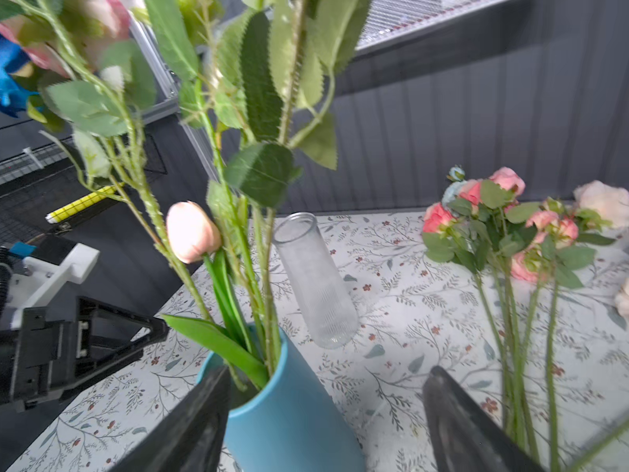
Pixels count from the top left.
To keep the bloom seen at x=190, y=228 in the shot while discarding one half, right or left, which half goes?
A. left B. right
B. right
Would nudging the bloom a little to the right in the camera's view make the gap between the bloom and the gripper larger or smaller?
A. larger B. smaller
B. smaller
